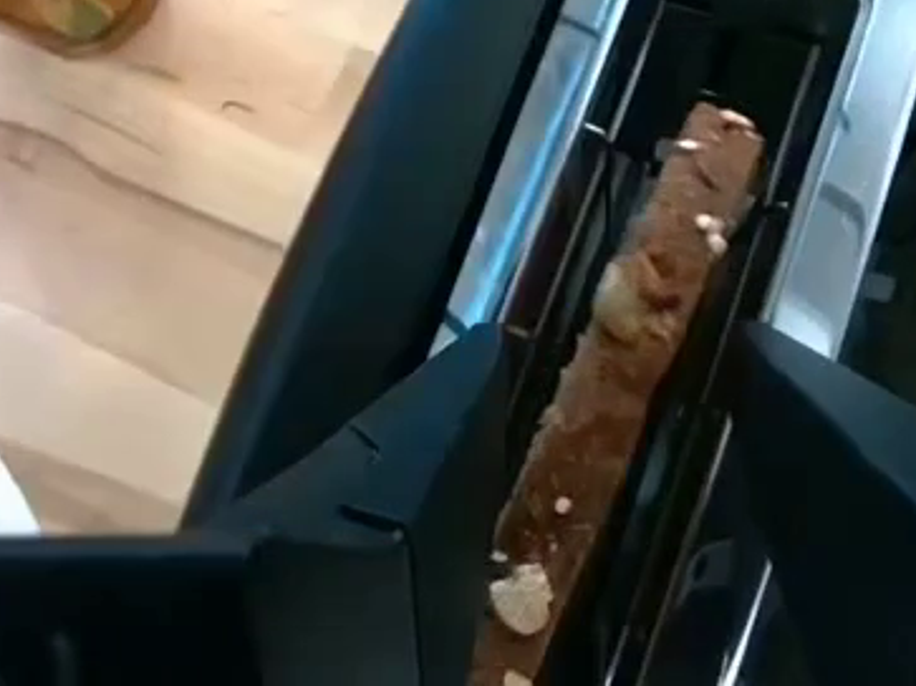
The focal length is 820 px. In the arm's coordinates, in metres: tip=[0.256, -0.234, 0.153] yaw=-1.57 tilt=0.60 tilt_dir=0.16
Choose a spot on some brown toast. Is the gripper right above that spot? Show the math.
Brown toast: at (629, 372)
Spot straight below the gripper: (643, 374)
Gap right in the picture ≈ -0.002 m
Gap up in the picture ≈ 0.000 m
Picture right, in the arm's axes = (cos(yaw), sin(yaw)) = (cos(-1.57), sin(-1.57)) = (0.001, -1.000)
Picture up, in the arm's axes = (-sin(yaw), cos(yaw)) = (1.000, 0.001)
Move = gap right × picture right + gap up × picture up = -0.002 × (0.001, -1.000) + 0.000 × (1.000, 0.001) = (0.000, 0.002) m
Goal = tip + move = (0.256, -0.234) + (0.000, 0.002) = (0.256, -0.232) m
Distance to move = √(0.000² + 0.002²) = 0.002 m
Lined up (within 0.02 m)? 0.002 < 0.02, so yes
